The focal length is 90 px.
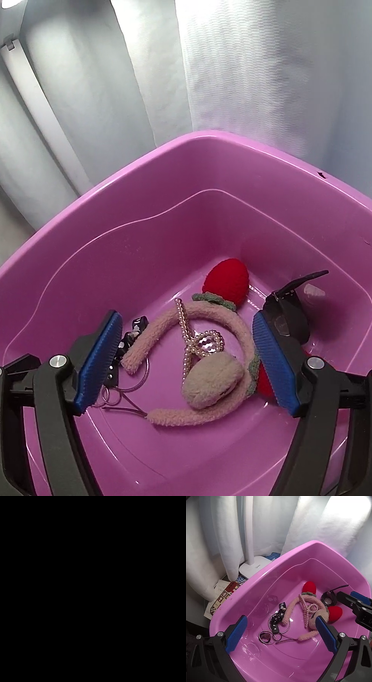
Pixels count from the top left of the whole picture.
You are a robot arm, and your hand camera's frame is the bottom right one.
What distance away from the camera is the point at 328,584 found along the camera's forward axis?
29.9 centimetres

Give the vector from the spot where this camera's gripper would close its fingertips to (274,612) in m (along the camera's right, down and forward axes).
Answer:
(-0.019, 0.040, 0.157)

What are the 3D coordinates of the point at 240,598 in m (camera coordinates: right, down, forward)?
(-0.052, 0.013, 0.112)

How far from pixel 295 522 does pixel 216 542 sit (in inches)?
11.01

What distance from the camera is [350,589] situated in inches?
9.37

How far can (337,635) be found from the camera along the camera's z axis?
0.061 m

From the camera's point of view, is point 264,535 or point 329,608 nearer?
point 329,608

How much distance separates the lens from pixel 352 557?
0.751 feet

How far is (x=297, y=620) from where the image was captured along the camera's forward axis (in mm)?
283

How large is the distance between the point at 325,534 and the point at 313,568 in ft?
0.453

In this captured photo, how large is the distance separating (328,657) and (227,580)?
461mm

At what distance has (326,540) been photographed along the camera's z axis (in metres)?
0.218

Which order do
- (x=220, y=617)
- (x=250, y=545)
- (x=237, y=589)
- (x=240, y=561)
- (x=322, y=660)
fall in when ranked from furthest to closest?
1. (x=240, y=561)
2. (x=250, y=545)
3. (x=322, y=660)
4. (x=237, y=589)
5. (x=220, y=617)

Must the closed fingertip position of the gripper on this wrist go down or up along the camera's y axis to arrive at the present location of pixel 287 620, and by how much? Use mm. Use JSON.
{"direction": "down", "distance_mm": 59}

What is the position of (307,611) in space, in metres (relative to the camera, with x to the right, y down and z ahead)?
(0.096, 0.074, 0.276)

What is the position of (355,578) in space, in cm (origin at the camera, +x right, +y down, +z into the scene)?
(25.0, -3.6, 20.8)

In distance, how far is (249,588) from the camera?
119 mm

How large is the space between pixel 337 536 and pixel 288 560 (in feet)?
0.594

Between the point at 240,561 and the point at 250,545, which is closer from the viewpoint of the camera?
the point at 250,545

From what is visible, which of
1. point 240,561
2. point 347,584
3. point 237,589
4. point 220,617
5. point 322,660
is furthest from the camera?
point 240,561

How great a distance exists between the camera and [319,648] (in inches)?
8.79

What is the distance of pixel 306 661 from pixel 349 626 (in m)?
0.176

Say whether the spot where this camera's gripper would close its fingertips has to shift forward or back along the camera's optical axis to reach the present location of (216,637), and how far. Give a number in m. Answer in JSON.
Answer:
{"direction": "back", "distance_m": 0.070}

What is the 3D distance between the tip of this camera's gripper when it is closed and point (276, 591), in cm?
9.2

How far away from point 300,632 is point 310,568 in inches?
9.19

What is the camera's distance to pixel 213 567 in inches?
10.75

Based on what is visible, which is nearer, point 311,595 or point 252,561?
point 311,595
